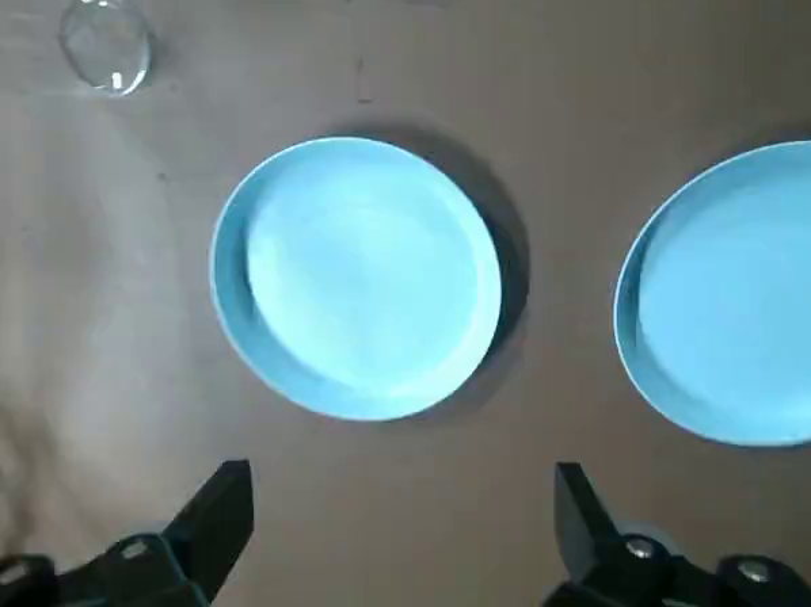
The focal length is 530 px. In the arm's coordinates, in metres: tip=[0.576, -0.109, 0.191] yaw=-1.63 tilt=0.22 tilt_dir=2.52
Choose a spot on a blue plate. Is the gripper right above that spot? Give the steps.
Blue plate: at (357, 271)
Where the gripper would land: (458, 283)
Gap right in the image ≈ -0.065 m
Gap up in the image ≈ 0.005 m
Image right, in the arm's axes = (cos(yaw), sin(yaw)) = (cos(-1.63), sin(-1.63)) = (-0.059, -0.998)
Image up, in the arm's axes = (-sin(yaw), cos(yaw)) = (0.998, -0.059)
Move = gap right · image right + gap up · image up = -0.065 · (-0.059, -0.998) + 0.005 · (0.998, -0.059) = (0.009, 0.065) m
New position = tip + move = (0.576, -0.109) + (0.009, 0.065) = (0.585, -0.044) m
Distance to move = √(0.009² + 0.065²) = 0.066 m
Lined up (within 0.02 m)? 0.066 ≥ 0.02, so no
